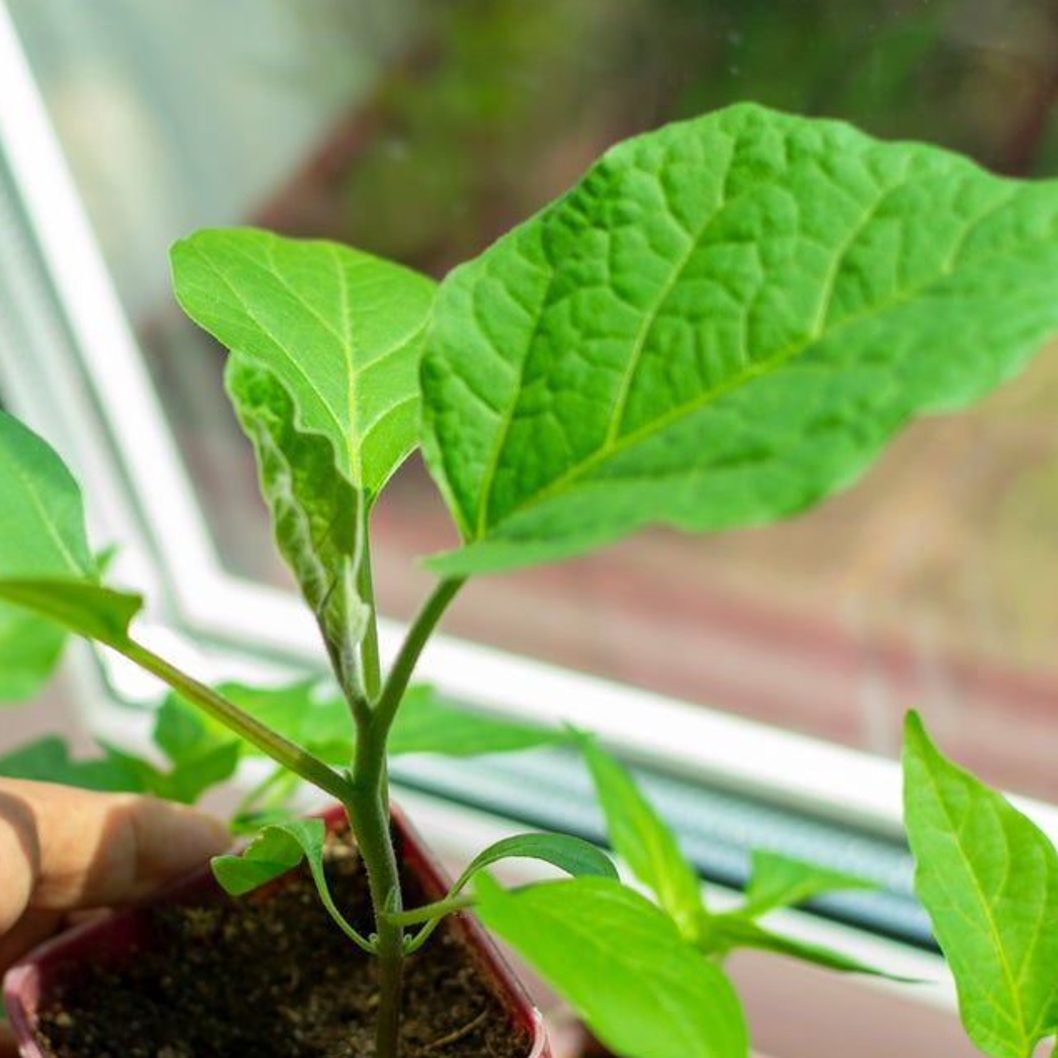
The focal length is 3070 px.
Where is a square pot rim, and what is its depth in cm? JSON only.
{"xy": [205, 877], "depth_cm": 57.9}
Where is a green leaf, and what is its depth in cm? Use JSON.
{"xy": [733, 330], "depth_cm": 44.5}
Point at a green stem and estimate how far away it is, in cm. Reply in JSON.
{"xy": [380, 888], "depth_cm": 50.6}
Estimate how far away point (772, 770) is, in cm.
76.2
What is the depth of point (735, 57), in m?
0.66
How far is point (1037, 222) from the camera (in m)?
0.43
